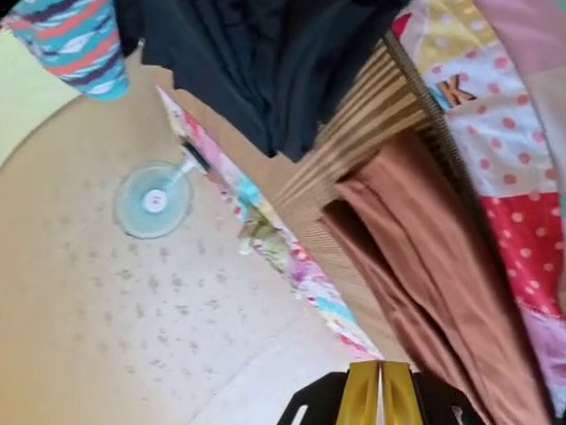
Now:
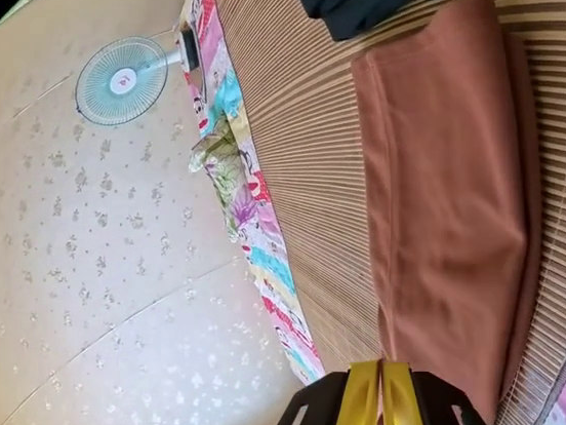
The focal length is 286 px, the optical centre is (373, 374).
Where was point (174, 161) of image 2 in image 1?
[227, 247]
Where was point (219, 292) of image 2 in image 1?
[301, 341]
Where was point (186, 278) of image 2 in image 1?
[269, 337]
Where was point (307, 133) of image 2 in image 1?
[316, 217]
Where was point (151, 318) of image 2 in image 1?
[249, 377]
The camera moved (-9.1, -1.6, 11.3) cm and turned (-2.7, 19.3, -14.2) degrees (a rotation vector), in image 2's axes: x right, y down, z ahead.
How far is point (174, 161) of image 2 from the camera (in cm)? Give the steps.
In image 1: (227, 247)
Lens distortion: too large to triangulate
Depth ≈ 83.1 cm
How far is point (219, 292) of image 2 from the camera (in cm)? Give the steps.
In image 1: (301, 341)
Lens distortion: too large to triangulate
Depth ≈ 126.6 cm
